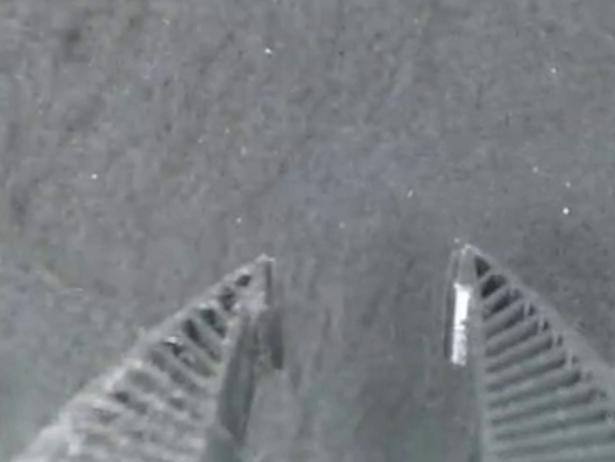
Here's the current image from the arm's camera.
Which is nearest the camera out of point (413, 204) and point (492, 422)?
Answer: Point (492, 422).
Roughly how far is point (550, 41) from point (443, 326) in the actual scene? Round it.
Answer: About 6 centimetres.
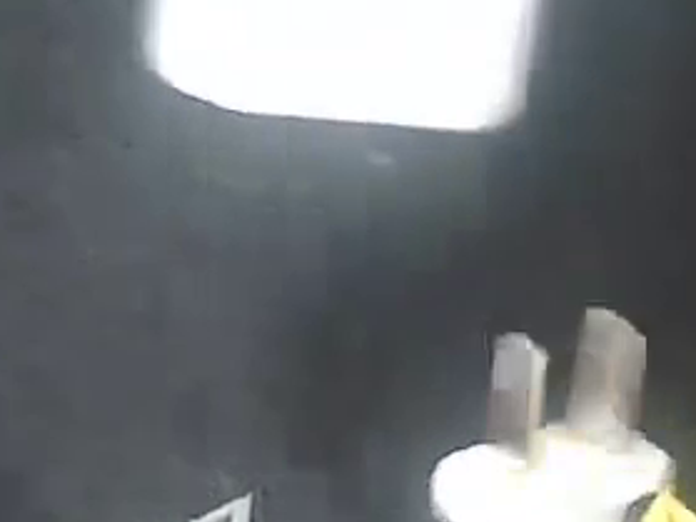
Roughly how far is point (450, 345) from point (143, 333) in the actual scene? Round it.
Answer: About 3 centimetres.
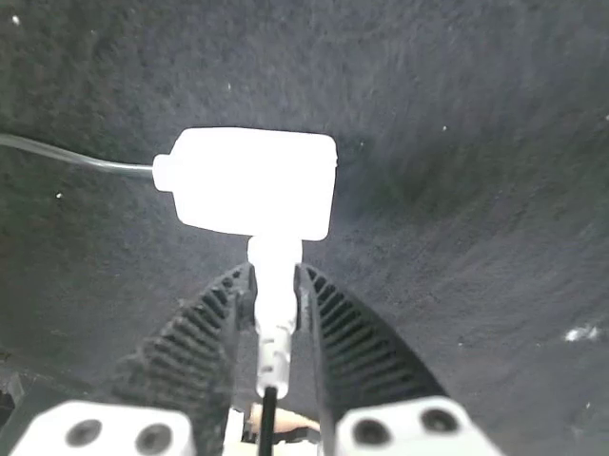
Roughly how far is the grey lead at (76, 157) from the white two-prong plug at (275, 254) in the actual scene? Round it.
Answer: About 8 centimetres.
